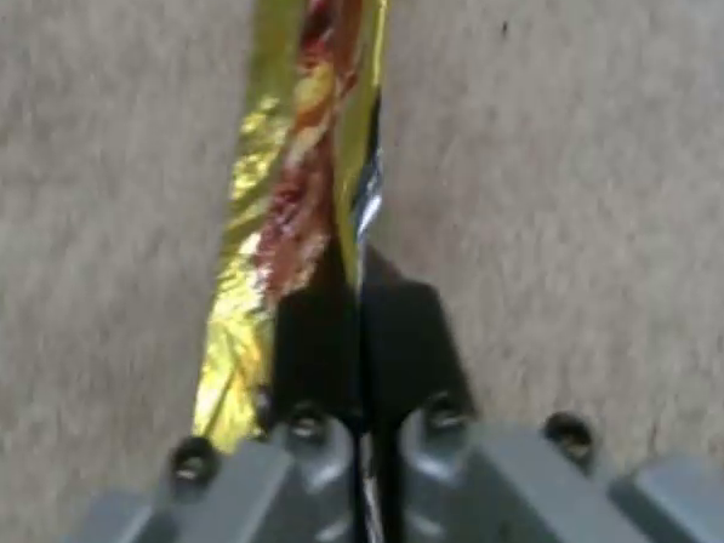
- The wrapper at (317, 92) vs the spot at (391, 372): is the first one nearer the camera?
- no
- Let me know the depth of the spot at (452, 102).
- 0.18 m.
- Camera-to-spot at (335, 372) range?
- I'd estimate 0.10 m.
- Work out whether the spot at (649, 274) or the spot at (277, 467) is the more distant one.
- That would be the spot at (649, 274).
